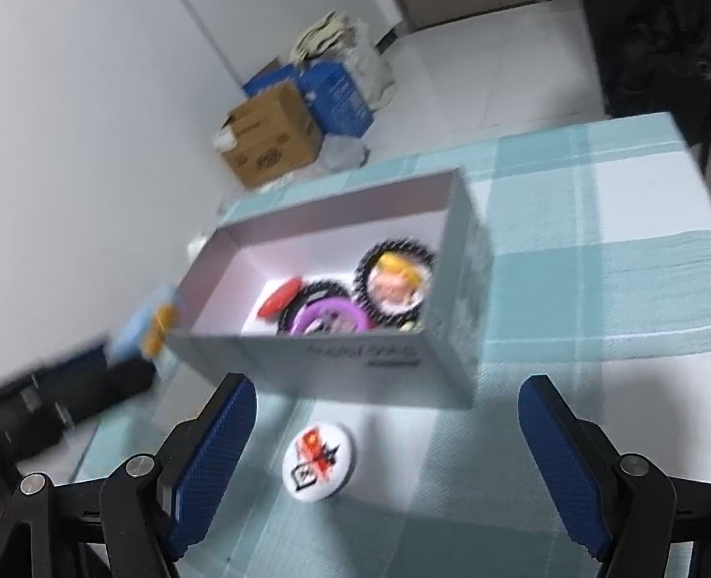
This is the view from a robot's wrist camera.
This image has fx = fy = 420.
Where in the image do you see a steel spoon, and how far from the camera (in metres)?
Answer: not in frame
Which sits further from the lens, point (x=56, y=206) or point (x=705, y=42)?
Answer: point (x=56, y=206)
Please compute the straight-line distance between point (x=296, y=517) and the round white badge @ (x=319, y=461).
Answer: 0.031 m
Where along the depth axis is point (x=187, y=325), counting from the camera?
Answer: 0.254 m
